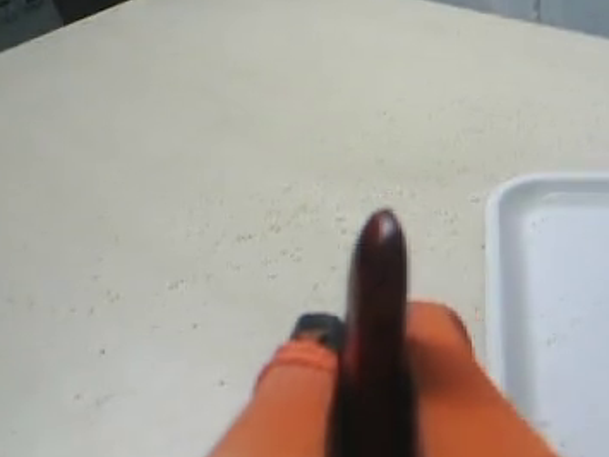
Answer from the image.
Camera distance of the spoon handle near x=378, y=270? [millimeters] Answer in JSON.
Answer:
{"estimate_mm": 90}
Camera distance of the surface at x=496, y=69? [millimeters] Answer in JSON.
Answer:
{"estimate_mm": 549}
Camera distance of the surface at x=43, y=189? [millimeters] Answer in JSON.
Answer:
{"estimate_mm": 510}
Camera distance of the surface at x=443, y=182? [millimeters] Answer in JSON.
Answer:
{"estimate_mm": 451}
Camera distance of the surface at x=146, y=416? [millimeters] Answer in JSON.
Answer:
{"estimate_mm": 351}
Camera distance of the surface at x=270, y=421? [millimeters] Answer in JSON.
Answer:
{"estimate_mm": 89}
Depth estimate for the surface at x=517, y=158, please. [millimeters] Answer in JSON.
Answer:
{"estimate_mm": 458}
